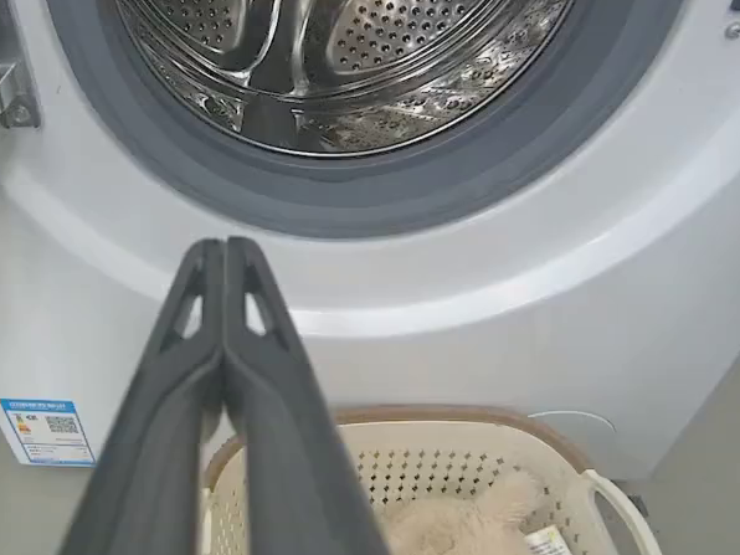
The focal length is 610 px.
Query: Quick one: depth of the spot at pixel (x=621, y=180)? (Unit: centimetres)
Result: Around 41 cm.
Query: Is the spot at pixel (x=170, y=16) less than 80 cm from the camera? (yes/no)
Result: Yes.
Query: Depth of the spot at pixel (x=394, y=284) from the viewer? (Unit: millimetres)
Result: Around 457 mm.
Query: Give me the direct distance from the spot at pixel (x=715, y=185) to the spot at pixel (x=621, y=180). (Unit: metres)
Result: Around 0.05 m.
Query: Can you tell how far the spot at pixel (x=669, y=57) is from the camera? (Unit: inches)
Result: Around 14 in.
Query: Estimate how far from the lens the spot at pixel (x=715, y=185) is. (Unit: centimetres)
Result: Around 40 cm.
